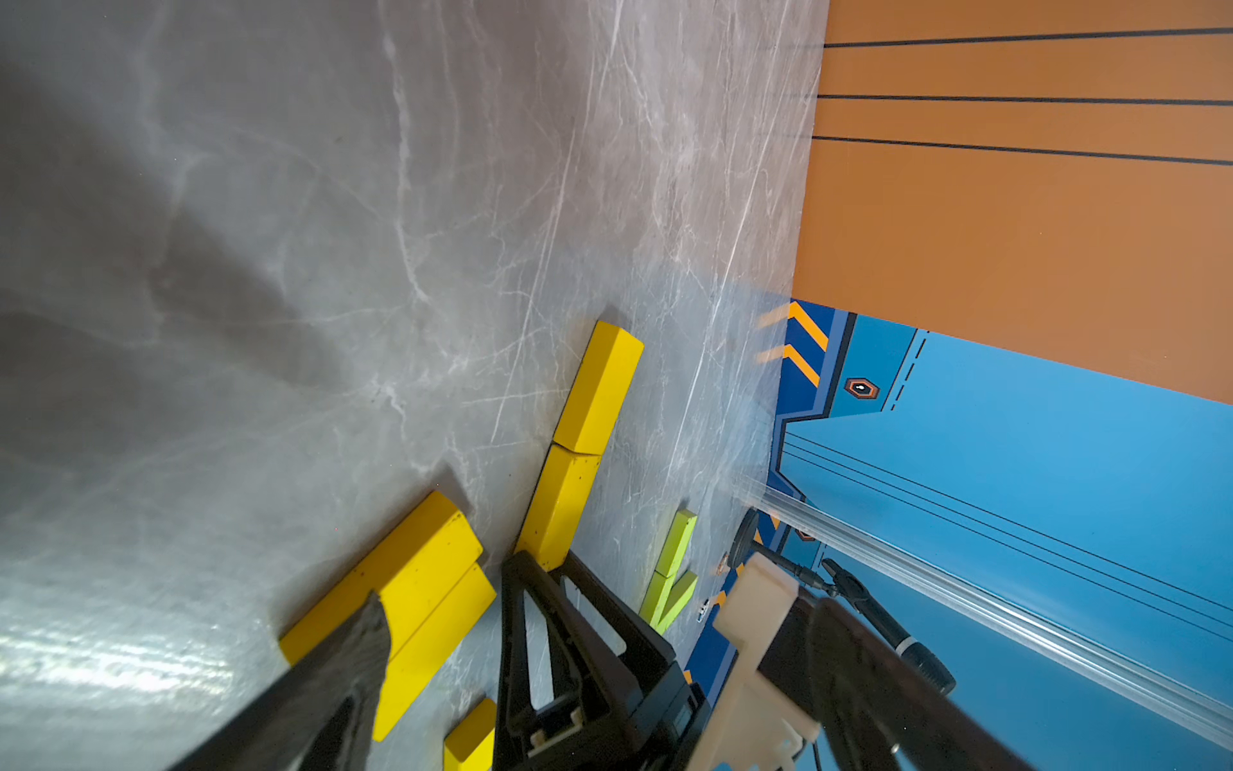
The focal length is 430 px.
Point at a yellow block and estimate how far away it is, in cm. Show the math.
Pixel: (614, 351)
Edges: (576, 452), (622, 329)
Size in pixels = sqrt((622 - 576)^2 + (452 - 329)^2) = 131 px
Real size ≈ 6.0 cm
Depth = focal length * real size / size in pixels = 430 * 6.0 / 131 = 19.7 cm
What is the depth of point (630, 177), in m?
0.198
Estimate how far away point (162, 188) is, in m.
0.081
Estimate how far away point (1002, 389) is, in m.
0.506
